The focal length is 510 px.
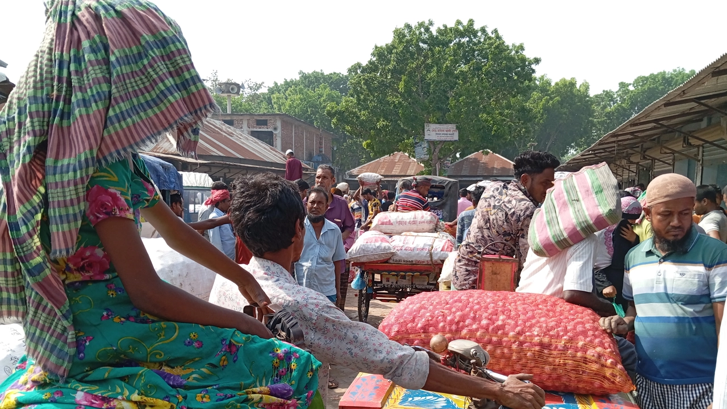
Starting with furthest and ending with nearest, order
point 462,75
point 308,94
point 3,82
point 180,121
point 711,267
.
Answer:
point 308,94, point 462,75, point 3,82, point 711,267, point 180,121

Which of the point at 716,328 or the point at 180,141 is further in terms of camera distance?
the point at 716,328

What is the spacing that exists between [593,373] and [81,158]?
2.21m

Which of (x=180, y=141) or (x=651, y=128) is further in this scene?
(x=651, y=128)

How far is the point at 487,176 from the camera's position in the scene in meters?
30.2

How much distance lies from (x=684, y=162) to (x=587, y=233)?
13.3m

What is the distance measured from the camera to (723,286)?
242 cm

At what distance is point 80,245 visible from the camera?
1271mm

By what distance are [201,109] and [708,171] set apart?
13.1 meters

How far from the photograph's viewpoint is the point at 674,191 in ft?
8.41

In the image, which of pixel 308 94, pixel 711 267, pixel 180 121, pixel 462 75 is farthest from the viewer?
pixel 308 94

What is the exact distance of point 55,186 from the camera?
119 cm

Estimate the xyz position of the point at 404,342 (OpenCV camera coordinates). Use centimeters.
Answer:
(21, 70, 261)

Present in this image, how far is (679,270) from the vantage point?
2.55 meters

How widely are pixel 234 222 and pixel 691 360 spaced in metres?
2.28

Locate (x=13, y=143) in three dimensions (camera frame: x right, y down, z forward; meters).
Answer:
(-0.86, -0.15, 1.26)

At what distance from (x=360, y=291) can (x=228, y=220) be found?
2.82 meters

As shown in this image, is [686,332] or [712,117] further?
[712,117]

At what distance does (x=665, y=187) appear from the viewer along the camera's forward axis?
2.60m

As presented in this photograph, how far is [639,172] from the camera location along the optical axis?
18.1m

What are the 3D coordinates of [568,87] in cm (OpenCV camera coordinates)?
(1847, -1050, 4628)

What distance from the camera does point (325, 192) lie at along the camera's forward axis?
5301 mm

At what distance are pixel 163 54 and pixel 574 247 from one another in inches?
90.2
